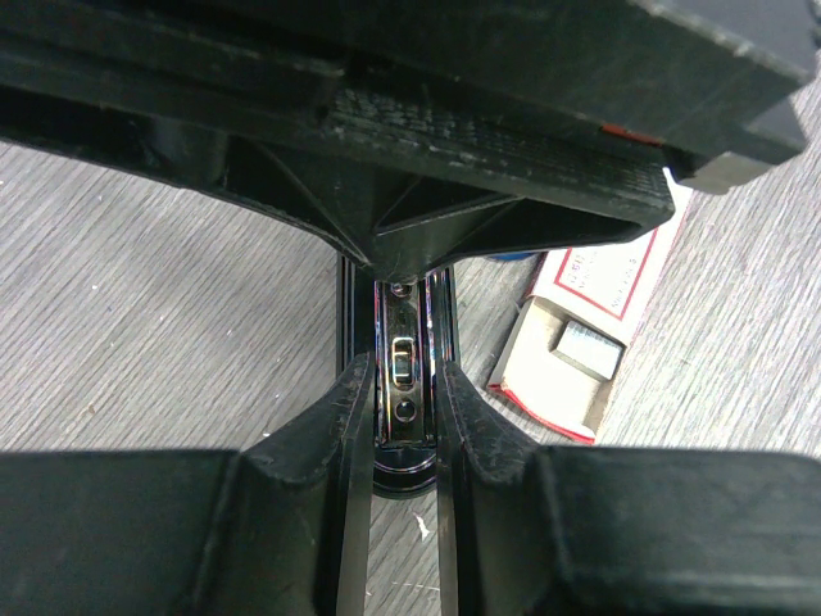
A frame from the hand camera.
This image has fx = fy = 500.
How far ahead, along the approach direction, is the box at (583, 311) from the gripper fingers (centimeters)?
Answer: ~2.2 centimeters
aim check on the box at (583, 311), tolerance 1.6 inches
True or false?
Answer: false
